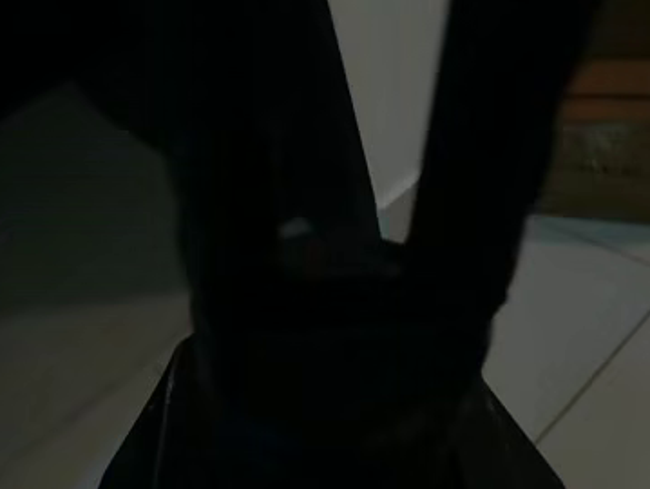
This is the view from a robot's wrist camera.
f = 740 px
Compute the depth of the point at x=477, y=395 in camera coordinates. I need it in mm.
Roughly 80 millimeters

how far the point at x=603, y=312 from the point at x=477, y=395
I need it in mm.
Roughly 970 millimeters

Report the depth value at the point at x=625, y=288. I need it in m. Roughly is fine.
Roughly 1.00 meters

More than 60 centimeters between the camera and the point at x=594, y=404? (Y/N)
Y

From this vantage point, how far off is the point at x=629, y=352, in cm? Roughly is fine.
Roughly 94 centimeters

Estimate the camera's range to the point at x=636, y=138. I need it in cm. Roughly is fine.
Roughly 97 centimeters

